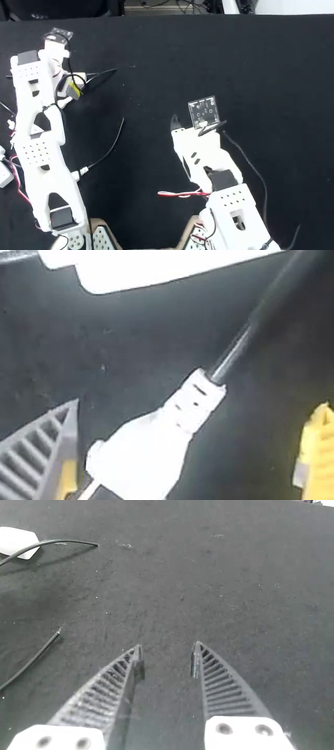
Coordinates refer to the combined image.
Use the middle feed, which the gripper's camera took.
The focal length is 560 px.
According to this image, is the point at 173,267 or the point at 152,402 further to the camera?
the point at 152,402

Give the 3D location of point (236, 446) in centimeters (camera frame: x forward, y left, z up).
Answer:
(14.1, -1.7, -1.8)

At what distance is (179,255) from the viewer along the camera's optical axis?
114 mm

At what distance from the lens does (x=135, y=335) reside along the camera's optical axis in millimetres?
132

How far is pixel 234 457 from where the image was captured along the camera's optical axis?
14.2 centimetres

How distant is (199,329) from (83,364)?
0.098 ft

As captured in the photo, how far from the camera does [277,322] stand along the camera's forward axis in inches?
5.21

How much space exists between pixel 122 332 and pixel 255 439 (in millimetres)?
42

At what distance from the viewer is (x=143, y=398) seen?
0.457 feet

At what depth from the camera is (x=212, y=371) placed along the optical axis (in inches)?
5.29

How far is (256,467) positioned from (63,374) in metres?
0.05

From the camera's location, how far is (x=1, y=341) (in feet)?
0.45

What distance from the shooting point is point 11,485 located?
0.326ft

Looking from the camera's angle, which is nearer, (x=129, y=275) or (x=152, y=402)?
(x=129, y=275)

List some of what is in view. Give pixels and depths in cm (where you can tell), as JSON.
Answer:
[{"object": "black cable", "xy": [303, 257]}, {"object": "white two-prong plug", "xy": [140, 465], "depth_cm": 13.8}]

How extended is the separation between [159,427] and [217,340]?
0.03 metres

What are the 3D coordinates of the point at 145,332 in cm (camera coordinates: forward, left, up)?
(13.2, 0.5, 1.0)
